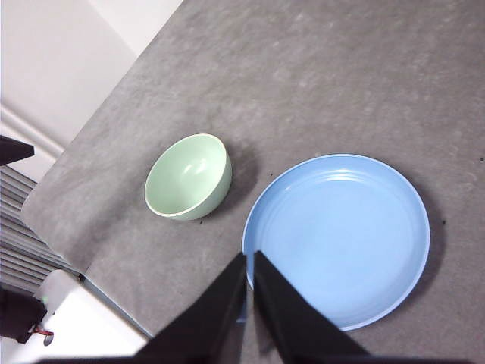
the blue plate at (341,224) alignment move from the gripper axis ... 10 cm to the right; 11 cm down.
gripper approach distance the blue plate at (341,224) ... 24 cm.
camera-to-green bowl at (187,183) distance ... 54 cm.
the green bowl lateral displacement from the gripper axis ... 10 cm to the left.
